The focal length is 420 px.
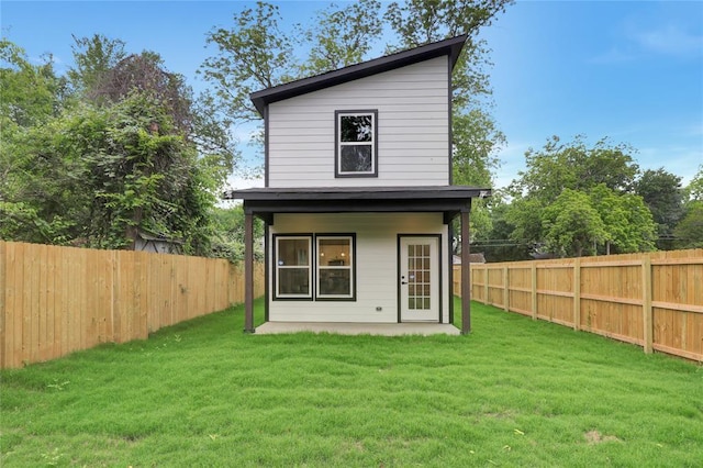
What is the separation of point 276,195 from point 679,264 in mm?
6697

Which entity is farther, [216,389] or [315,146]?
[315,146]

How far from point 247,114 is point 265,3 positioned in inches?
188

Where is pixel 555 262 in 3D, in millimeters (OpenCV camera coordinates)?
(4846, 666, 9969)

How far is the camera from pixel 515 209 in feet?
120

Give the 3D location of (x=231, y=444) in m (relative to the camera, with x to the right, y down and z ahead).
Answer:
(-0.96, 1.68, 3.36)

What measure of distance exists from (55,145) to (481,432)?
464 inches

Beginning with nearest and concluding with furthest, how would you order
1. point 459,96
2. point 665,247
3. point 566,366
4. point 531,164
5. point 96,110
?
1. point 566,366
2. point 96,110
3. point 459,96
4. point 531,164
5. point 665,247

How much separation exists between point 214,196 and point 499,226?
44.9 metres

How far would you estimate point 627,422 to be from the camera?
374cm

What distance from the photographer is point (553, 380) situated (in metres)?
4.90

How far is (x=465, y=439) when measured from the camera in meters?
3.43

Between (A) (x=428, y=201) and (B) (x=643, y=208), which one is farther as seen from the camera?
(B) (x=643, y=208)

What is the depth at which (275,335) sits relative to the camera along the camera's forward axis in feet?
25.6

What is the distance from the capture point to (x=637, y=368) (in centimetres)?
565

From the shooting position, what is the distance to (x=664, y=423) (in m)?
3.68

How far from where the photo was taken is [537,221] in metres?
34.7

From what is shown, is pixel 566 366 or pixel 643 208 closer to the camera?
pixel 566 366

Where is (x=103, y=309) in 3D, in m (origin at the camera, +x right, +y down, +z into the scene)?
(-4.07, 1.24, 6.89)

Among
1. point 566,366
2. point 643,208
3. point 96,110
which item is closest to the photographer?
point 566,366

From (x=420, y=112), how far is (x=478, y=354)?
563 cm

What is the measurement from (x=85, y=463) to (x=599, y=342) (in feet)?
25.4

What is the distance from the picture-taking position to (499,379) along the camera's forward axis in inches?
197
